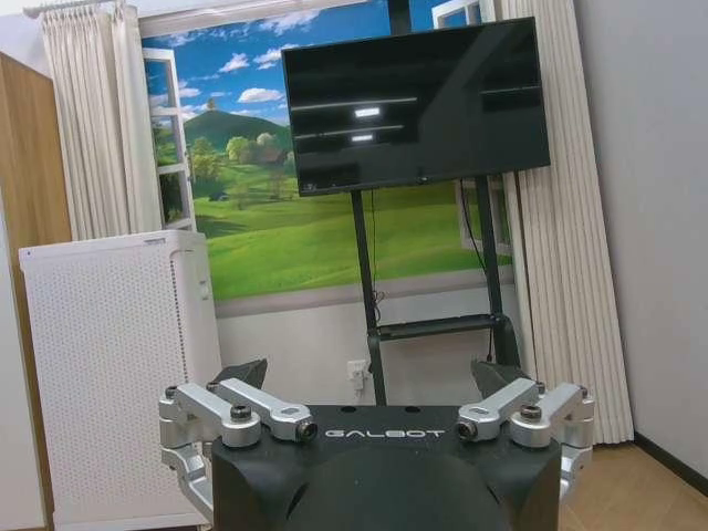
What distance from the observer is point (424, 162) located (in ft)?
5.431

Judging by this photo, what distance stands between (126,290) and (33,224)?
21.28 inches

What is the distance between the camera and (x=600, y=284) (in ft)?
5.652

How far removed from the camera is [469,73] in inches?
64.43

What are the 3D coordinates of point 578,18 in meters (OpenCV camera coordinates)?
(0.943, -1.032, 1.765)

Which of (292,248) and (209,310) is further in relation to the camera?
(292,248)

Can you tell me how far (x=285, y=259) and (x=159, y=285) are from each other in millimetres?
622

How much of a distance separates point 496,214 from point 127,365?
1.547 meters

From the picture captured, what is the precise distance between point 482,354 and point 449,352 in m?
0.146

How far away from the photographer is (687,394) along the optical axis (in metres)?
1.436

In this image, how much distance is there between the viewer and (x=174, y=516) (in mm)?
1470

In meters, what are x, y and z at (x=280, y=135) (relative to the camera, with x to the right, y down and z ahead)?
(-0.304, -0.594, 1.928)

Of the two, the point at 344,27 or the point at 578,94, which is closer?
the point at 578,94

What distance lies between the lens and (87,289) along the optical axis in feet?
4.780

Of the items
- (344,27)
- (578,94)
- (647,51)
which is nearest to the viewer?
(647,51)

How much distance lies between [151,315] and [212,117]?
97.6cm

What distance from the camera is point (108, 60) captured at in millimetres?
1839

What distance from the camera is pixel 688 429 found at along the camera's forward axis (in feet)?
4.762

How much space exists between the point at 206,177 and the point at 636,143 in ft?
5.646

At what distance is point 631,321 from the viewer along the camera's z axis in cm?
168.5

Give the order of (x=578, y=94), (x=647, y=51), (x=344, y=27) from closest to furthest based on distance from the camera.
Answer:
(x=647, y=51), (x=578, y=94), (x=344, y=27)

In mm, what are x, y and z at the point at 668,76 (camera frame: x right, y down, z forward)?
(1007, -605, 1353)

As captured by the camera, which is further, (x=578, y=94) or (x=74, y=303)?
(x=578, y=94)
